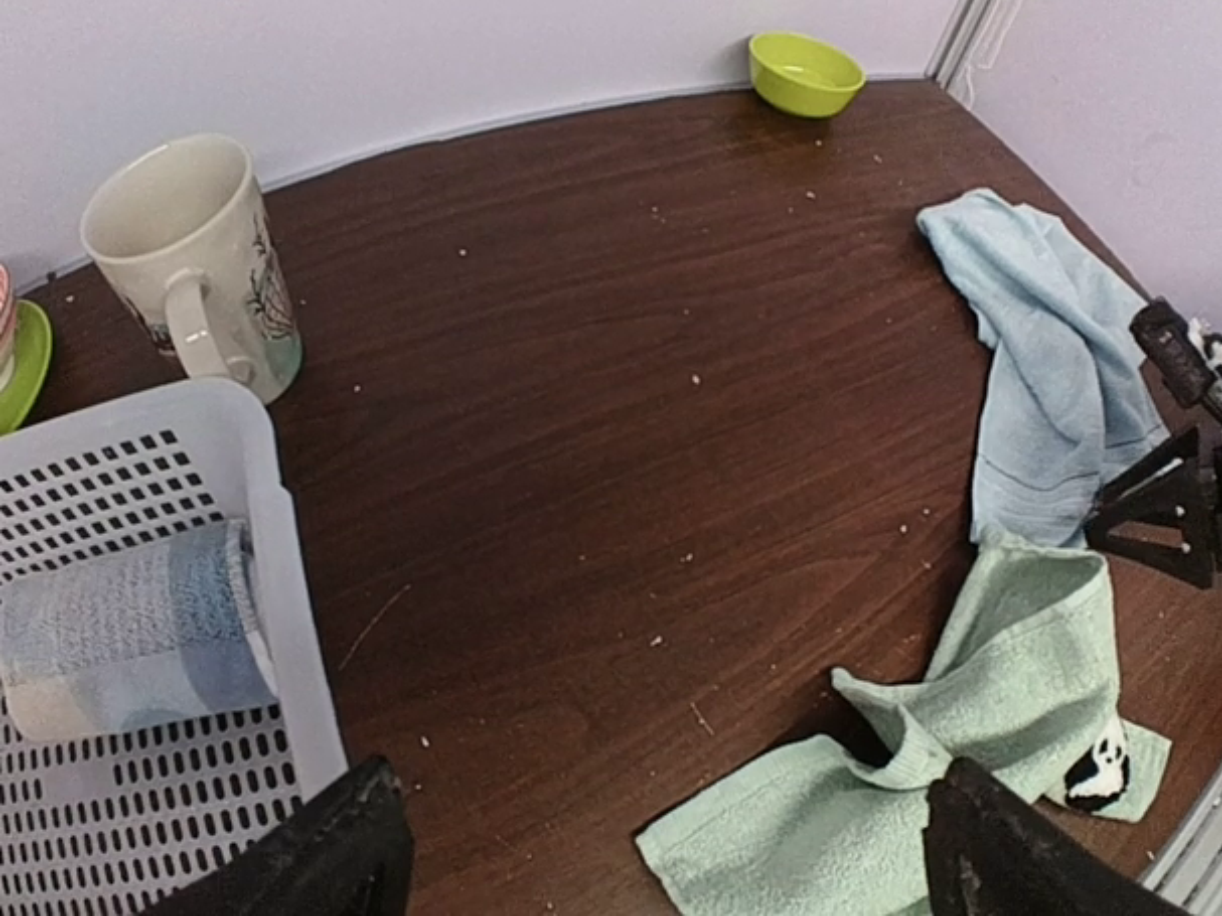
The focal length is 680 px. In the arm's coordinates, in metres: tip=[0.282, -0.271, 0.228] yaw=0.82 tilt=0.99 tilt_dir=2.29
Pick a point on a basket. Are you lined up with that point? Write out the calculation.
Basket: pixel (190, 806)
Going straight down, the gripper lands at: (588, 822)
Offset right in the picture ≈ -0.190 m
Offset up in the picture ≈ -0.021 m, ignoring height (the point only appears above the landing spot because of the viewpoint)
Picture right, in the arm's axes = (cos(yaw), sin(yaw)) = (cos(0.82), sin(0.82)) = (0.682, 0.731)
Picture up, in the arm's axes = (-sin(yaw), cos(yaw)) = (-0.731, 0.682)
Move = offset right × picture right + offset up × picture up = -0.190 × (0.682, 0.731) + (-0.021) × (-0.731, 0.682) = (-0.114, -0.153) m
Target = tip + move = (0.282, -0.271) + (-0.114, -0.153) = (0.168, -0.424) m
Distance to move = √((-0.114)² + (-0.153)²) = 0.191 m
Lined up (within 0.02 m)? 0.191 ≥ 0.02, so no
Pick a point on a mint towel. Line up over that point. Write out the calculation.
Mint towel: pixel (812, 830)
Going straight down, the gripper lands at: (588, 822)
Offset right in the picture ≈ 0.099 m
Offset up in the picture ≈ -0.005 m
Picture right, in the arm's axes = (cos(yaw), sin(yaw)) = (cos(0.82), sin(0.82)) = (0.682, 0.731)
Picture up, in the arm's axes = (-sin(yaw), cos(yaw)) = (-0.731, 0.682)
Move = offset right × picture right + offset up × picture up = 0.099 × (0.682, 0.731) + (-0.005) × (-0.731, 0.682) = (0.071, 0.069) m
Target = tip + move = (0.282, -0.271) + (0.071, 0.069) = (0.353, -0.202) m
Distance to move = √(0.071² + 0.069²) = 0.099 m
Lined up to begin with (within 0.02 m)? 0.099 ≥ 0.02, so no
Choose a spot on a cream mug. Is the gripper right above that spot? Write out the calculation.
Cream mug: pixel (176, 222)
Going straight down, the gripper lands at: (588, 822)
Offset right in the picture ≈ -0.248 m
Offset up in the picture ≈ 0.246 m
Picture right, in the arm's axes = (cos(yaw), sin(yaw)) = (cos(0.82), sin(0.82)) = (0.682, 0.731)
Picture up, in the arm's axes = (-sin(yaw), cos(yaw)) = (-0.731, 0.682)
Move = offset right × picture right + offset up × picture up = -0.248 × (0.682, 0.731) + 0.246 × (-0.731, 0.682) = (-0.349, -0.014) m
Target = tip + move = (0.282, -0.271) + (-0.349, -0.014) = (-0.067, -0.285) m
Distance to move = √((-0.349)² + (-0.014)²) = 0.349 m
Lined up (within 0.02 m)? 0.349 ≥ 0.02, so no
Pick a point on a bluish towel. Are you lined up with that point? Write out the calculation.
Bluish towel: pixel (131, 639)
Going straight down, the gripper lands at: (588, 822)
Offset right in the picture ≈ -0.204 m
Offset up in the picture ≈ 0.044 m
Picture right, in the arm's axes = (cos(yaw), sin(yaw)) = (cos(0.82), sin(0.82)) = (0.682, 0.731)
Picture up, in the arm's axes = (-sin(yaw), cos(yaw)) = (-0.731, 0.682)
Move = offset right × picture right + offset up × picture up = -0.204 × (0.682, 0.731) + 0.044 × (-0.731, 0.682) = (-0.171, -0.119) m
Target = tip + move = (0.282, -0.271) + (-0.171, -0.119) = (0.111, -0.390) m
Distance to move = √((-0.171)² + (-0.119)²) = 0.208 m
Lined up (within 0.02 m)? 0.208 ≥ 0.02, so no
